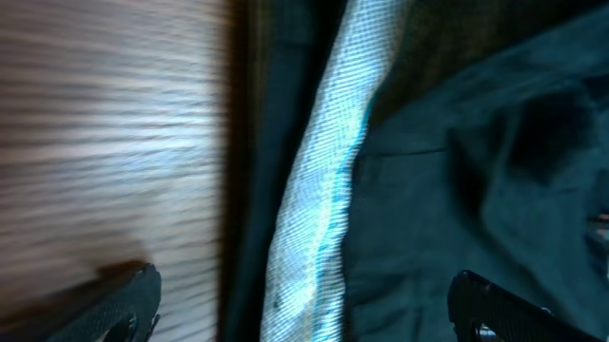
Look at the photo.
Q1. Please report the distance between the lens and the spot at (201, 73). Report lengths in cm. No need to be exact. Use a full sentence.
A1. The distance between the camera and the spot at (201, 73) comes out to 10 cm.

Q2. Where along the depth axis is the spot at (341, 133), counting from the camera? Report lengths in cm. No need to be exact. Use a full sentence.
A2. The spot at (341, 133) sits 12 cm from the camera.

Q3. what is distance between the spot at (53, 218) and the spot at (61, 115)
Report lengths in cm. No need to be exact. Use a full sentence.
A3. The distance separating the spot at (53, 218) and the spot at (61, 115) is roughly 3 cm.

Q4. From the camera, how far is the spot at (103, 97)? Report lengths in cm. No need to be exact. Use a full sentence.
A4. The distance between the lens and the spot at (103, 97) is 9 cm.

Q5. What's the camera's distance to the spot at (53, 218)? Report lengths in cm. No need to be exact. Use a full sentence.
A5. Relative to the camera, the spot at (53, 218) sits at a depth of 8 cm.

